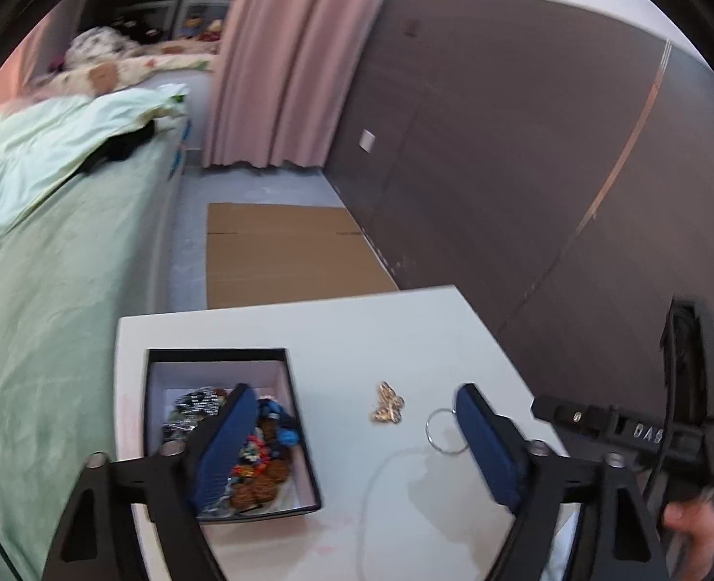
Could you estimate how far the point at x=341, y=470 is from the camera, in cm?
The point at x=341, y=470 sits about 20.5 cm away.
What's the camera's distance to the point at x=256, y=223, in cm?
The depth is 115.8 cm.
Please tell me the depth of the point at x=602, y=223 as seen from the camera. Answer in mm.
Approximately 466 mm.
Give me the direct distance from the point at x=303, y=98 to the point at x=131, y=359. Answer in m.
~1.496 m
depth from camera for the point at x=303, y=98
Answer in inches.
Looks like 50.2 in.
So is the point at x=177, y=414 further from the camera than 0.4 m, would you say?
no
